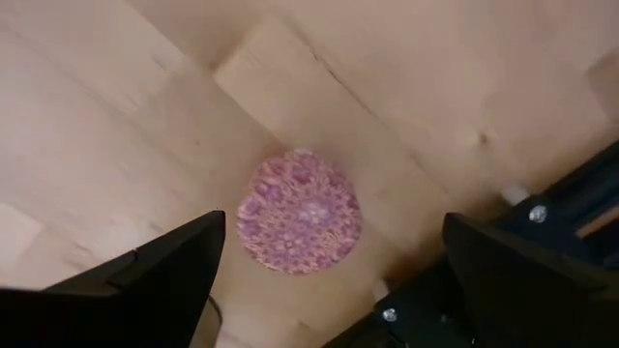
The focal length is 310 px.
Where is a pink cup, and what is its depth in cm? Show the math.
Location: (301, 224)
Opposite edges: (251, 191), (356, 243)
Apparent size = √((356 − 251)² + (243 − 191)²) = 117 px
True size ≈ 5.6 cm
Distance = focal length × true size / apparent size = 310 × 5.6 / 117 = 14.8 cm
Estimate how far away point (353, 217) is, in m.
0.148
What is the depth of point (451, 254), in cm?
10.2
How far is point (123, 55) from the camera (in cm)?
15.4
